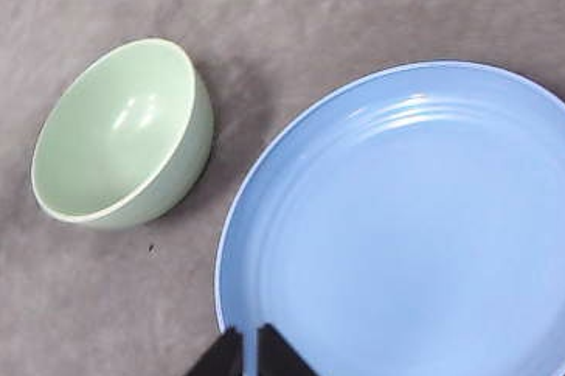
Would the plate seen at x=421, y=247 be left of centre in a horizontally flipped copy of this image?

Yes

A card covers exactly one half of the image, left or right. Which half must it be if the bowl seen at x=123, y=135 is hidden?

Left

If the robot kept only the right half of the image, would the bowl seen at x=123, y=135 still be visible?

No

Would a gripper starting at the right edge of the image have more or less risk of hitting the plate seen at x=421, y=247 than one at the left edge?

More

